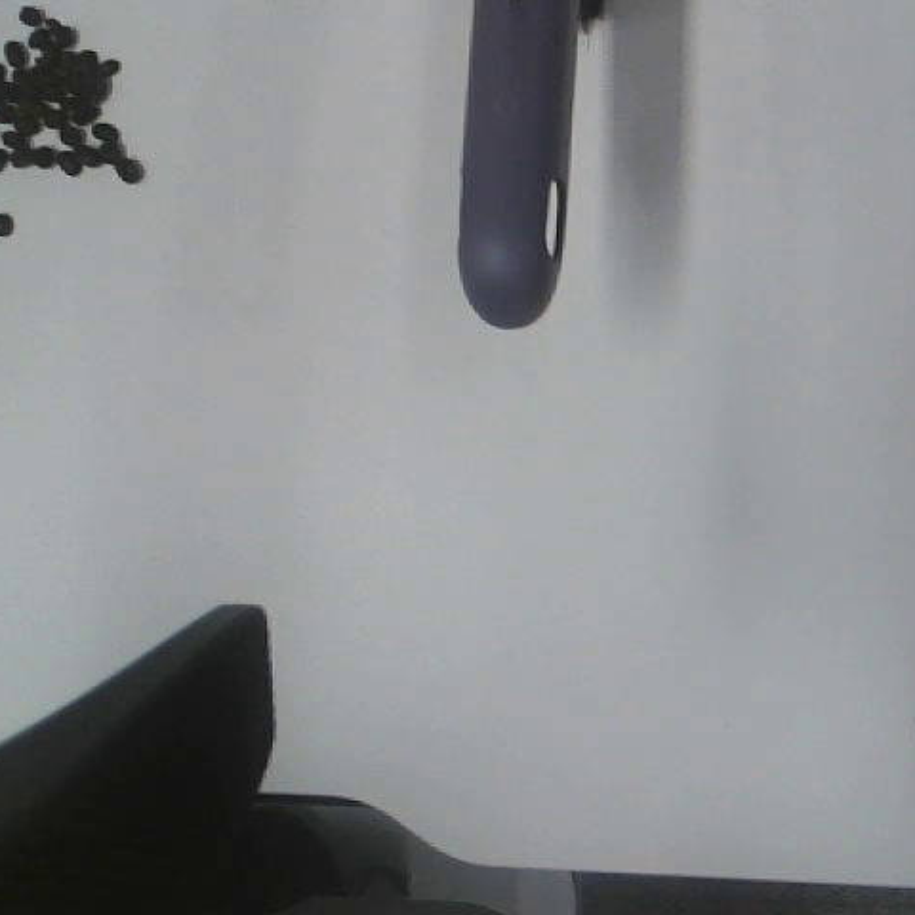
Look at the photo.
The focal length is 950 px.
How much more must the gripper move forward for its fingers to be level with the brush handle at (525, 39)? Report lengths in m. Use a full sentence. Answer: The fingertips would draw even with the brush handle at (525, 39) after a forward move of 0.175 metres.
What left/right and up/down correction puts the brush handle at (525, 39) dead ahead of the jaws? Report lengths in m. Use a full sentence. Answer: Along its own axes, the gripper should go toward the brush handle at (525, 39) by 0.016 metres left and 0.077 metres up.
